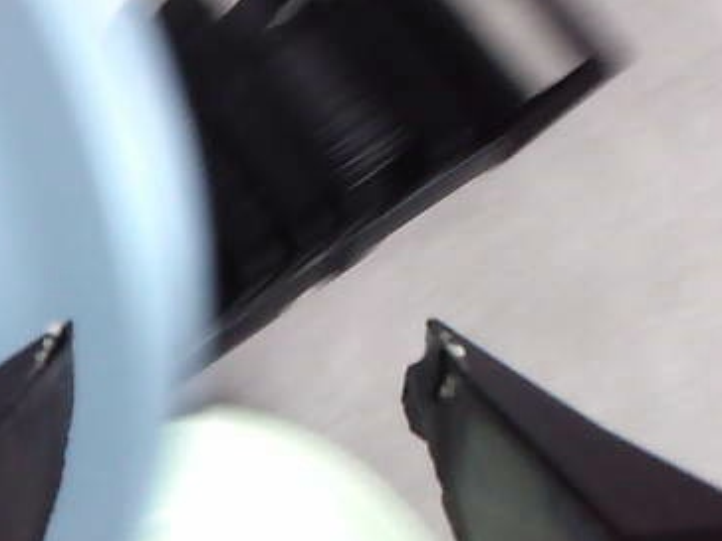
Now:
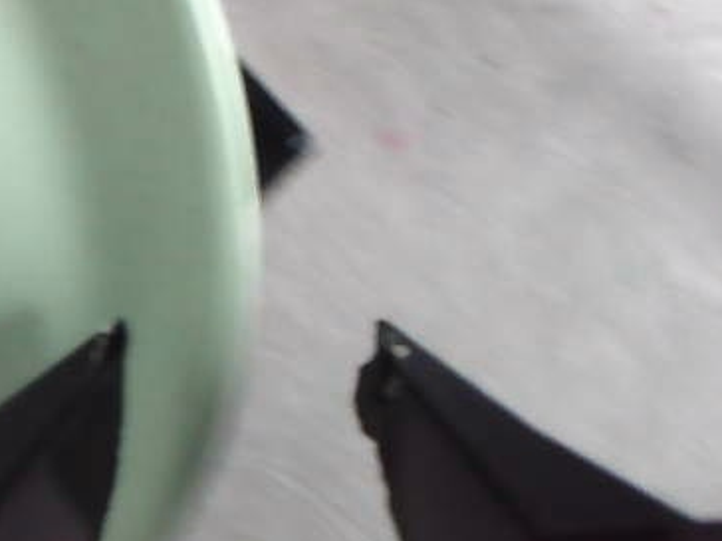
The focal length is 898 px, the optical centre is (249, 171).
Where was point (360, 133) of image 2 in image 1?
[596, 99]
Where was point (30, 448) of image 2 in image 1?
on the gripper
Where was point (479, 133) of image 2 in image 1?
[684, 114]
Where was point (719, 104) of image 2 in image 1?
out of view
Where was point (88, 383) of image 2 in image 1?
on the gripper
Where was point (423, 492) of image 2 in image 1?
on the gripper
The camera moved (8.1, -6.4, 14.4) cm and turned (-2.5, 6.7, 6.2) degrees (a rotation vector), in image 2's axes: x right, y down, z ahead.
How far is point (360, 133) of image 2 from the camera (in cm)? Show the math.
Same point in image 1: (596, 99)
Lens distortion: small
Without the rotation = (596, 99) rotated by (2.5, -6.7, -6.2) degrees = (470, 32)
Parallax in x = 470 - 360 = 110 px
Pixels from centre = 470 - 249 = 221 px
Depth = (focal length * move right - pixels from centre * move ahead) / parallax = (898 * 8.1 - 221 * 14.4) / 110 = (7273.8 - 3182.4) / 110 = 4091.4 / 110 = 37.2 cm
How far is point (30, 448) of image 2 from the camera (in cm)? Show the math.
Same point in image 1: it moves with the camera, so can't triangulate
Depth by eye ≈ 9.3 cm
